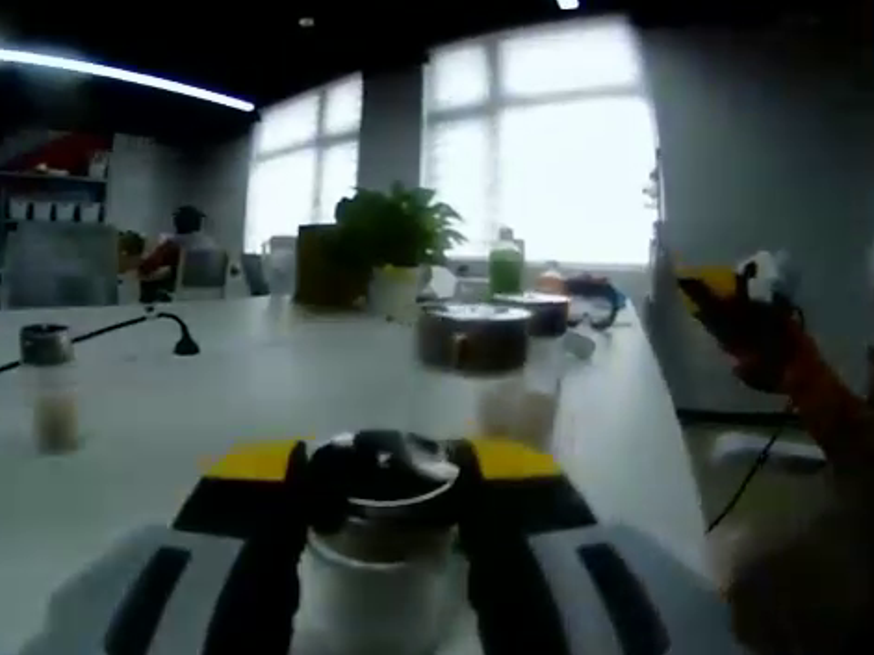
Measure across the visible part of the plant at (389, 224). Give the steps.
Real size ≈ 31.7 cm
Edge pixels: (338, 224), (451, 224)
Size in the image = 451 - 338 = 113 px
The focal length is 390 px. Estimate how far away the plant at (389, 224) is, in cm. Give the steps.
Depth = focal length * real size / size in the image = 390 * 31.7 / 113 = 109.4 cm
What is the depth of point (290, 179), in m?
3.910
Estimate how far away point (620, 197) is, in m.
2.082
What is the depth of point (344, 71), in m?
3.431
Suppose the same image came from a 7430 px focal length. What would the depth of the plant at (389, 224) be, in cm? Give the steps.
Depth = focal length * real size / size in the image = 7430 * 31.7 / 113 = 2084.3 cm
